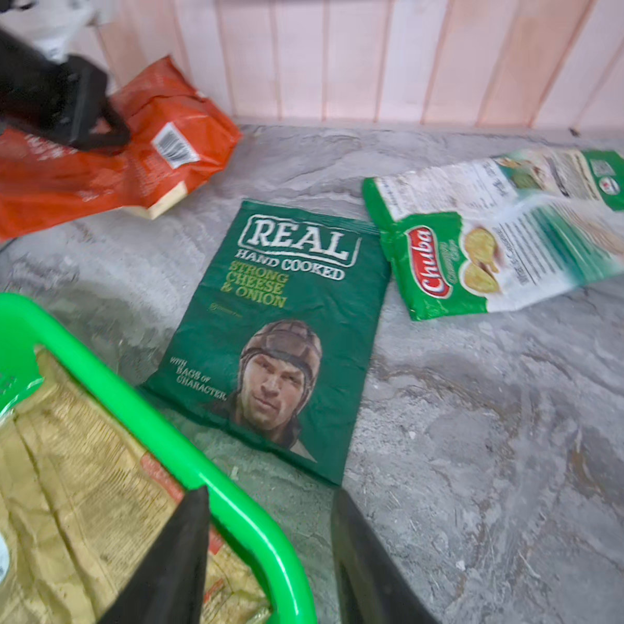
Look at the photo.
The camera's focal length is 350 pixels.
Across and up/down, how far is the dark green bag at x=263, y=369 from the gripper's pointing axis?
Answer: left by 0.9 centimeters / down by 10.6 centimeters
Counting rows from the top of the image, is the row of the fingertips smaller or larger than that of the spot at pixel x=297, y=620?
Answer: smaller
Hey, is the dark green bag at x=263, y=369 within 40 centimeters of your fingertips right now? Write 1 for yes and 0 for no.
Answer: 1
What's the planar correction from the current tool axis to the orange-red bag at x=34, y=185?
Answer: left by 22.7 centimeters / up by 3.6 centimeters
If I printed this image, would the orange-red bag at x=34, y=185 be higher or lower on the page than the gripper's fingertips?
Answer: higher
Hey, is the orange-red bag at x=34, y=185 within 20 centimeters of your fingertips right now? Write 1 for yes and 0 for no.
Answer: 0
